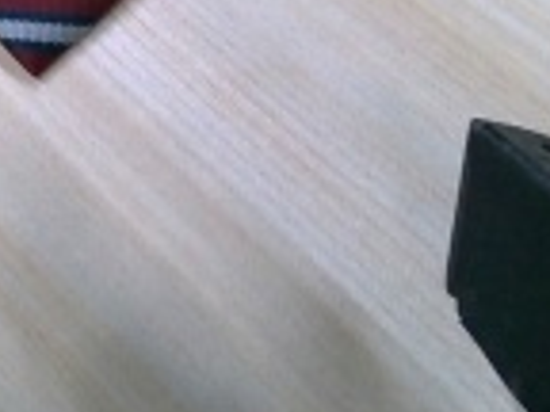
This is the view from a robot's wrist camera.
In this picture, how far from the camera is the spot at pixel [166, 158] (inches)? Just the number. 5.4
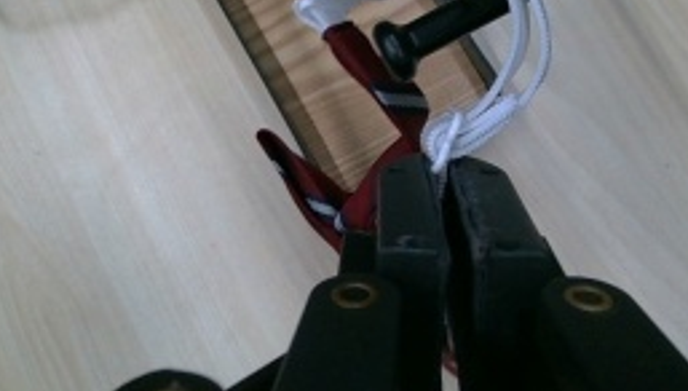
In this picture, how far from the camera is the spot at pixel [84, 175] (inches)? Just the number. 12.5
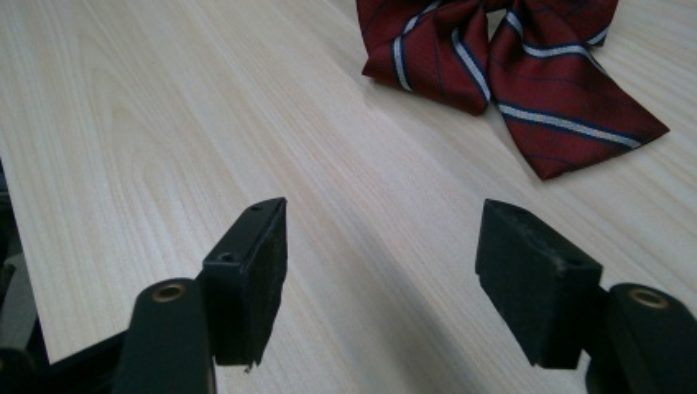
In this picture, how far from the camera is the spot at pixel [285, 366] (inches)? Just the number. 5.6
